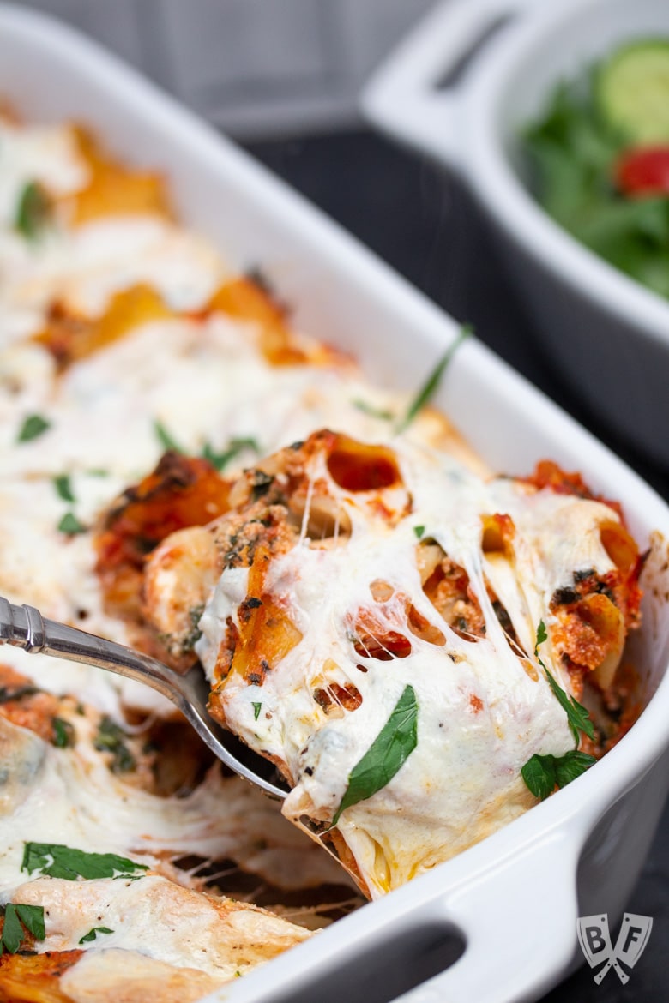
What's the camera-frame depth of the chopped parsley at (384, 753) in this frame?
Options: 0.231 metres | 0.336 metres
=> 0.336 metres
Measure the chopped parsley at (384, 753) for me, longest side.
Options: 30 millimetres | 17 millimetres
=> 30 millimetres
